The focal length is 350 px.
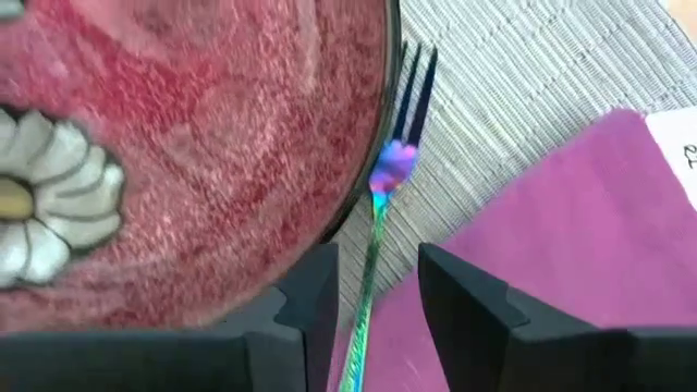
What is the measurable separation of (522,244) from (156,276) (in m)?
0.152

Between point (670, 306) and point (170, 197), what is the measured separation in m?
0.219

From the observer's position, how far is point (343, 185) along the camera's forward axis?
0.472ft

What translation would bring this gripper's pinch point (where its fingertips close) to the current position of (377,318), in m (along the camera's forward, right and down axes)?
(0.040, 0.001, 0.031)

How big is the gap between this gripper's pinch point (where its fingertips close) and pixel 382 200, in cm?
4.2

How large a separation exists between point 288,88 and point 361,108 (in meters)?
0.030

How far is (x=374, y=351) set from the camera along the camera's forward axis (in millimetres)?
148

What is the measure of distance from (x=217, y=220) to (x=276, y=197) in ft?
0.078

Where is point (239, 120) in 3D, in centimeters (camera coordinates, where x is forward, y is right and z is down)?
(13.5, -4.3, -3.0)

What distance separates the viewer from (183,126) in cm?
13.4

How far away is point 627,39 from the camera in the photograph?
0.160m

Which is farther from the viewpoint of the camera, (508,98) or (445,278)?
(508,98)

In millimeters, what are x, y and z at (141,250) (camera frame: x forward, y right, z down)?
(134, -81, 20)

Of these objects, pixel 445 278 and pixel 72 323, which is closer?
pixel 445 278

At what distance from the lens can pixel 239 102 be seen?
135 mm

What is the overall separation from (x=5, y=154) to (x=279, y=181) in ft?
0.328

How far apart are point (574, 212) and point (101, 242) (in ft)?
0.640

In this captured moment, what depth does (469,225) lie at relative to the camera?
150mm

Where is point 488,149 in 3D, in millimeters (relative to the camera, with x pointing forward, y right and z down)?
(152, 59, -22)

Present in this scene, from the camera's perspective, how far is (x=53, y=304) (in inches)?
5.03

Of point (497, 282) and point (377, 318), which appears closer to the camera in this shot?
point (497, 282)

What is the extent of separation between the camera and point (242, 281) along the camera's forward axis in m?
0.138

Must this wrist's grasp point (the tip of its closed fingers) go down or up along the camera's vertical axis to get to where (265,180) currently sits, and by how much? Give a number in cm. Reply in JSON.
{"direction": "up", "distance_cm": 2.7}

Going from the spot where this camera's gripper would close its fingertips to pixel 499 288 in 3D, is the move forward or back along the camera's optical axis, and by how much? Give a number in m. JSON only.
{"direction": "back", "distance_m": 0.035}

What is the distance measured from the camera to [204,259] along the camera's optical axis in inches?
5.31
